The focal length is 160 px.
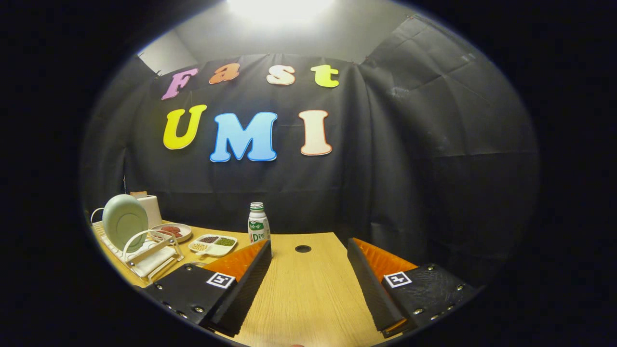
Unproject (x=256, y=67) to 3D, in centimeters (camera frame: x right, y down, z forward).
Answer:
(-37.3, -85.9, 74.0)

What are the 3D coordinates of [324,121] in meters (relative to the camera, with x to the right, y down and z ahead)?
(0.068, -0.372, 0.826)

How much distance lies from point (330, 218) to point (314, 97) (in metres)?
0.807

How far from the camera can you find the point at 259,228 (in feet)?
1.271

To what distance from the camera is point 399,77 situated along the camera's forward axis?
564mm

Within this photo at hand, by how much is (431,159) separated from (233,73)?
1.242m

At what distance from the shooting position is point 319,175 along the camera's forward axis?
812 millimetres

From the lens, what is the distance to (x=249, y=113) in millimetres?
742

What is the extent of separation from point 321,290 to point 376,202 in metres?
0.607

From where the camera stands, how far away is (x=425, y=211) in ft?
1.735

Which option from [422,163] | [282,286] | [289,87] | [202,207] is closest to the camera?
[282,286]

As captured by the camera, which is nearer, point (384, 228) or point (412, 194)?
point (412, 194)

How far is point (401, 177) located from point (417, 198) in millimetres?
137

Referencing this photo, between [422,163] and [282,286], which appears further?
[422,163]

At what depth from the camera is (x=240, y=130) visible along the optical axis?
0.732 metres

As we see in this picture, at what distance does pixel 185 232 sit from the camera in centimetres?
47.1

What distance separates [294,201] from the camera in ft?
2.594

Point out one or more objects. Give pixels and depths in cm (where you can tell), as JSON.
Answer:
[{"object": "white box", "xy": [150, 208]}, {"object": "green label", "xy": [258, 224], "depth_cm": 38.8}, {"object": "pale green plate", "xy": [125, 221]}, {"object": "white dish rack", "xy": [144, 255]}]
